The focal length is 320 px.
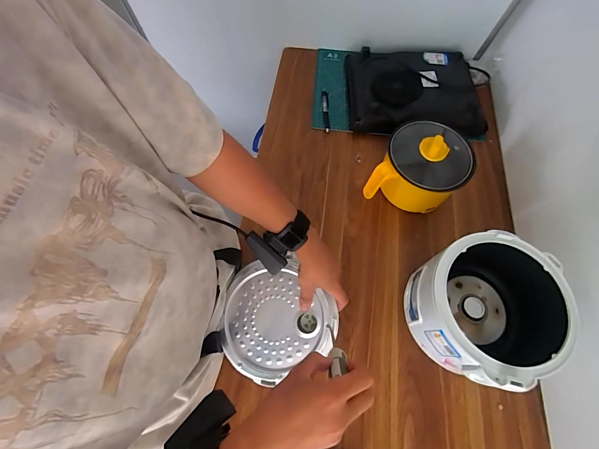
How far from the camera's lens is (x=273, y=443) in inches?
11.87

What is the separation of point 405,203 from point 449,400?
1.231 feet

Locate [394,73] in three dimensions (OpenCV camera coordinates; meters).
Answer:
(0.246, -0.392, 0.791)

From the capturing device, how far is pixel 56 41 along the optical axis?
0.204m

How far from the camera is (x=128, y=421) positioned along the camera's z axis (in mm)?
302

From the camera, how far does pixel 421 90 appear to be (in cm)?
79.0

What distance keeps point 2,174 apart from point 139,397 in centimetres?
22.5

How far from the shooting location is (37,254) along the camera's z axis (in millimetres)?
211

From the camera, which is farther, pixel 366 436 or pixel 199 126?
pixel 366 436

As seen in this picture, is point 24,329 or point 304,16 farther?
point 304,16

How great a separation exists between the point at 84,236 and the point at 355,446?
0.539 m

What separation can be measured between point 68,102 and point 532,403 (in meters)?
0.784

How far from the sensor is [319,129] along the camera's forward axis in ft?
2.614

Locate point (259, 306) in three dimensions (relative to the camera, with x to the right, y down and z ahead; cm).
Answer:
(-6.7, 13.6, 55.3)

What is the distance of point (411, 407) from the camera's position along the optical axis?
1.874ft

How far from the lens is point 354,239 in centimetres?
69.1

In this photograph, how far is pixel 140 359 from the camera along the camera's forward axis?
1.018 feet

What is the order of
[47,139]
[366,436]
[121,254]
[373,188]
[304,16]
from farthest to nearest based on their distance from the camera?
[304,16], [373,188], [366,436], [121,254], [47,139]

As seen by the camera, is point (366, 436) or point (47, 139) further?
point (366, 436)

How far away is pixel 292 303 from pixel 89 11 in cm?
45.5

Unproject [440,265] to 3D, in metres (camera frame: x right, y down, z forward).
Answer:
(0.217, 0.061, 0.486)

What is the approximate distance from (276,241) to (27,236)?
0.286 meters

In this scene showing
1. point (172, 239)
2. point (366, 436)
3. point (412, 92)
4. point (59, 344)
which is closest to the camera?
point (59, 344)
